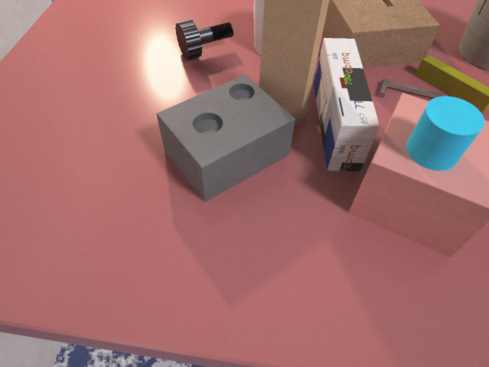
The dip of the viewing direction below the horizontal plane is 53°.
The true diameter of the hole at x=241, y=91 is 2 centimetres.
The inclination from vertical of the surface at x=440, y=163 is 0°.
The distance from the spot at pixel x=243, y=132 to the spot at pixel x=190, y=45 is 15 centimetres.
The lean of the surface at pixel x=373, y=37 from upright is 0°.
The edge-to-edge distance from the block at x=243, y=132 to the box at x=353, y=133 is 3 centimetres.
